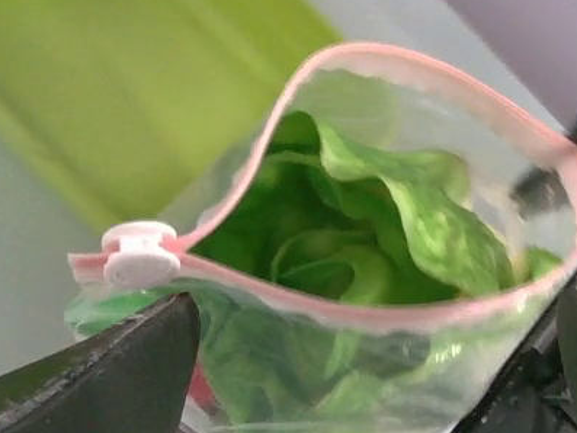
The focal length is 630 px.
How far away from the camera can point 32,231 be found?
1.512 feet

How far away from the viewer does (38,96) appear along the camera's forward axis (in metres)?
0.514

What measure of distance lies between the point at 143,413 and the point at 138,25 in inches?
20.43

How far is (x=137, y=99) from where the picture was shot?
0.545m

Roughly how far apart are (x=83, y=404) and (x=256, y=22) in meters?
0.542

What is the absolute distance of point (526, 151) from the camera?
0.797ft

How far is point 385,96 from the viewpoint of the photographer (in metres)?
0.225

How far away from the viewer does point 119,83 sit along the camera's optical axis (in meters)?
0.546

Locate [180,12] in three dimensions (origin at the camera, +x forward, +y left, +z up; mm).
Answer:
(611, 98, 192)

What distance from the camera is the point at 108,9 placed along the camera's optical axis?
0.582 meters

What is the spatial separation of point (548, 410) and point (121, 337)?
0.501 meters

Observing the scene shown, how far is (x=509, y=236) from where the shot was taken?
25.7 cm

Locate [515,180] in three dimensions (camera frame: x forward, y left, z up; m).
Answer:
(0.250, -0.094, 0.015)

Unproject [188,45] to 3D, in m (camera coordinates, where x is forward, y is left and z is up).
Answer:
(0.593, 0.089, 0.156)

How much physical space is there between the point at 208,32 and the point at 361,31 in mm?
182

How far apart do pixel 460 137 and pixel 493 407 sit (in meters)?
0.342

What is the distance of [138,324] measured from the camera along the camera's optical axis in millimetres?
125
